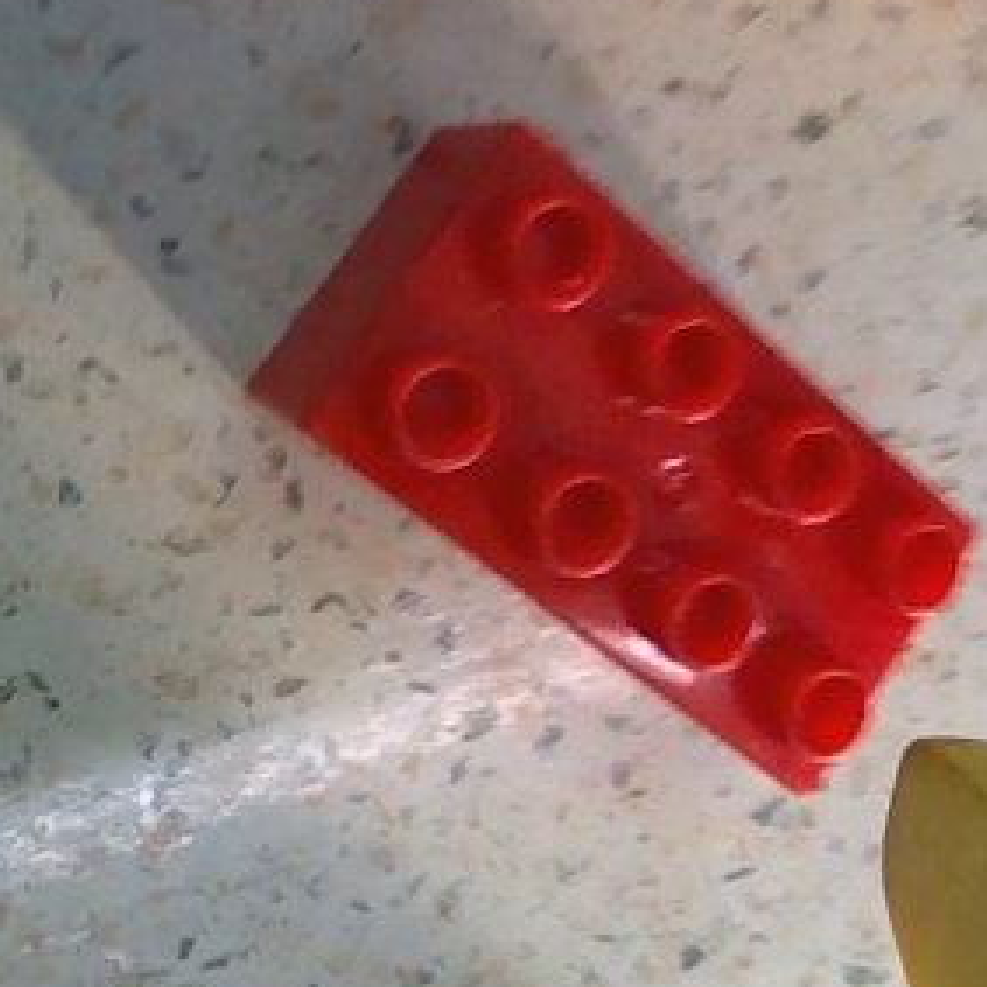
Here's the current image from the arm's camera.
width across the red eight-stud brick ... 3.0cm
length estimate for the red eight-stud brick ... 6.5cm
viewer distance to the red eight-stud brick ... 11.8cm
